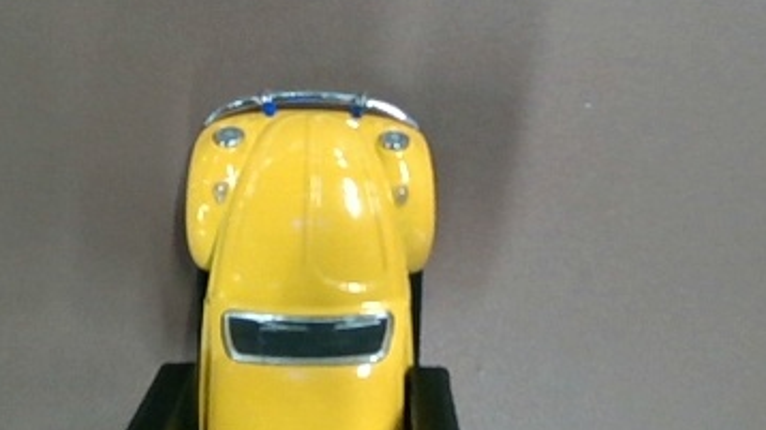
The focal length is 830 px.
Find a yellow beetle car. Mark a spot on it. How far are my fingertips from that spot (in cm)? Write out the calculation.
Where the fingertips would meet: pixel (308, 414), depth ≈ 16.4 cm
Yellow beetle car: pixel (304, 345), depth ≈ 13.9 cm
Ahead = object depth - fingertip depth = 13.9 - 16.4 = -2.5 cm
Right of the fingertips ≈ 0.1 cm
Down from the fingertips ≈ -2.0 cm
Distance = sqrt(ahead^2 + right^2 + down^2) = sqrt((-2.5)^2 + 0.1^2 + (-2.0)^2) = 3.2 cm
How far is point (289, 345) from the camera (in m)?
0.139
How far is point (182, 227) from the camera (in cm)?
17.1
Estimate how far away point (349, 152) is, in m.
0.149
